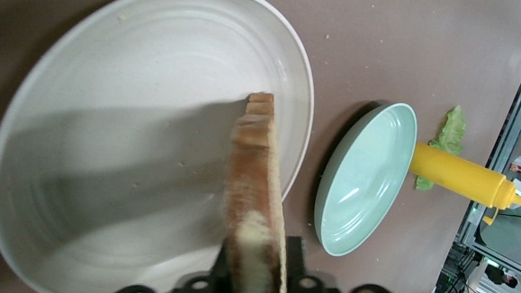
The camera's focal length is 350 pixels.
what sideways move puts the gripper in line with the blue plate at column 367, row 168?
Approximately 117 millimeters to the right.

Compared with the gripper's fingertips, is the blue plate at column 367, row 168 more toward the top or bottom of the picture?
The blue plate at column 367, row 168 is nearer the top of the picture than the gripper's fingertips.

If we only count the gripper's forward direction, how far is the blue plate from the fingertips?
Roughly 290 millimeters.

